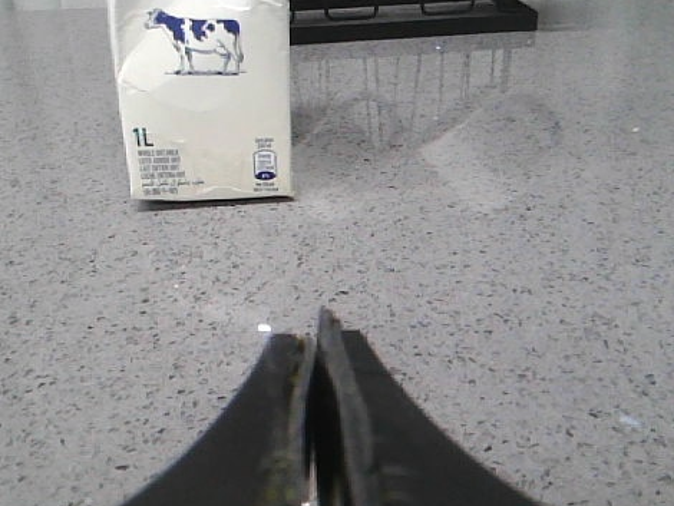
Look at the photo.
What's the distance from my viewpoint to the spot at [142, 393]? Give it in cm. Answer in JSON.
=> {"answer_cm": 21.4}
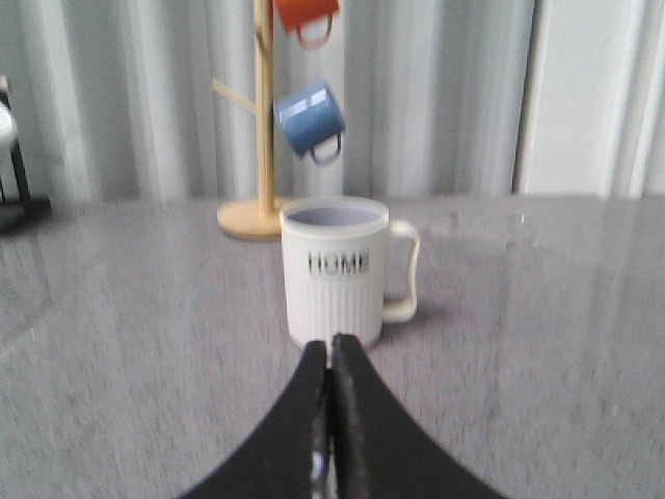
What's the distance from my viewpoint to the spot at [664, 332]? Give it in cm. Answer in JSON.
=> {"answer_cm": 40.9}
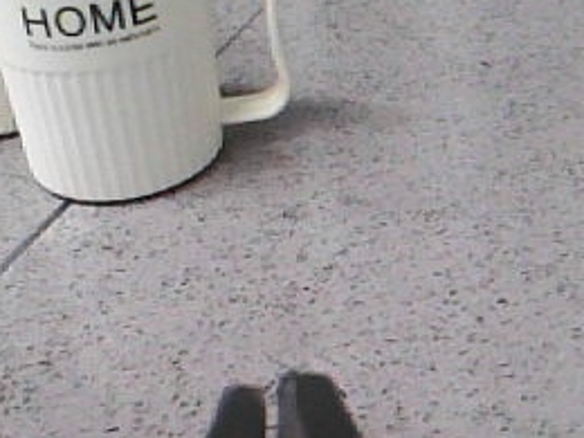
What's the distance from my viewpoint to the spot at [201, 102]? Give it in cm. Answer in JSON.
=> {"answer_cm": 39.6}
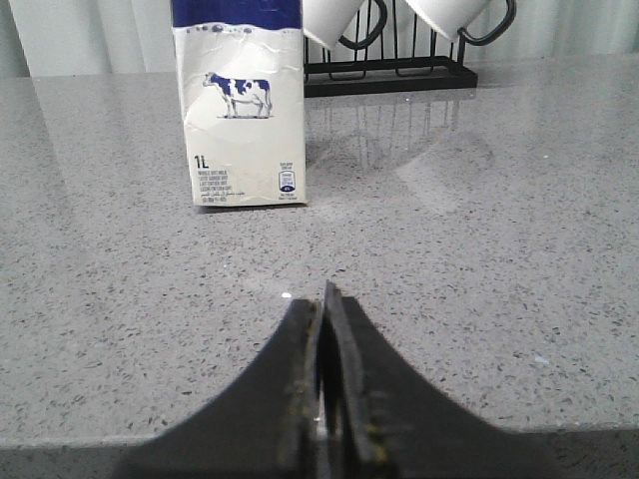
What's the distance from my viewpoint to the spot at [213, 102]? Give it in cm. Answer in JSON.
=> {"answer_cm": 28.6}
